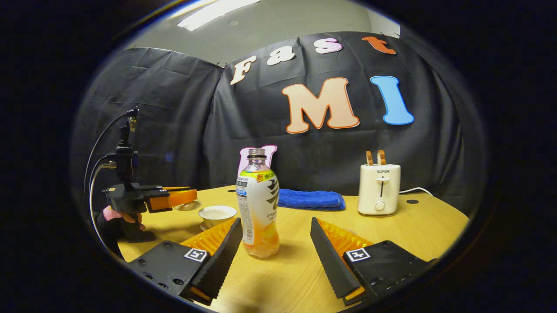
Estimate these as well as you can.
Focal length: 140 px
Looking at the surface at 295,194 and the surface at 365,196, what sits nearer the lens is the surface at 365,196.
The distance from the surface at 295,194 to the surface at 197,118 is 35.8 in.
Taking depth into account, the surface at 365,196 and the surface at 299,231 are 9.0 in apart.
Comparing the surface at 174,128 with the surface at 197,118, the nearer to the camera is the surface at 174,128.
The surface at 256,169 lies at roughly 7.2 in from the camera.
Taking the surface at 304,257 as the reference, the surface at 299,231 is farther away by 4.2 in.
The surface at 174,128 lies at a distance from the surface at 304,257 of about 40.8 in.
